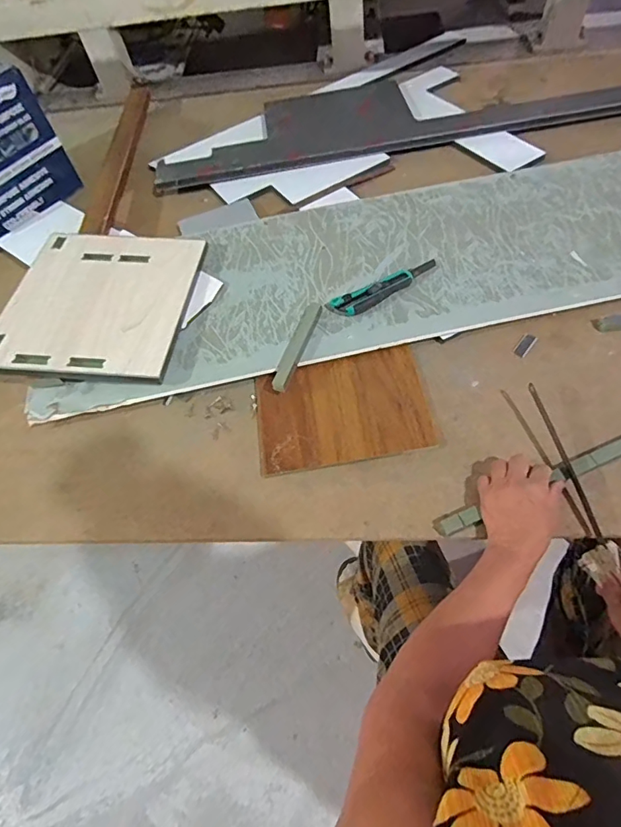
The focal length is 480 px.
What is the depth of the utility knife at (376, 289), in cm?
76.8
